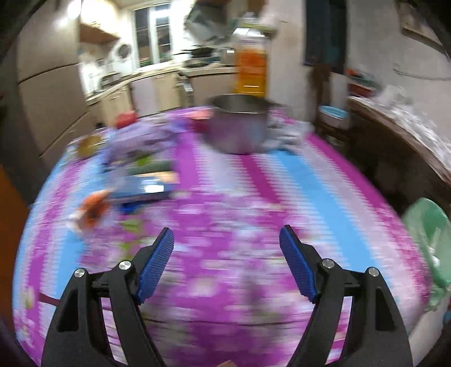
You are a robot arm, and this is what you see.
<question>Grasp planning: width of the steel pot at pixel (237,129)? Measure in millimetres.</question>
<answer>109</answer>
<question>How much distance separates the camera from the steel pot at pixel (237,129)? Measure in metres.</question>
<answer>0.290</answer>
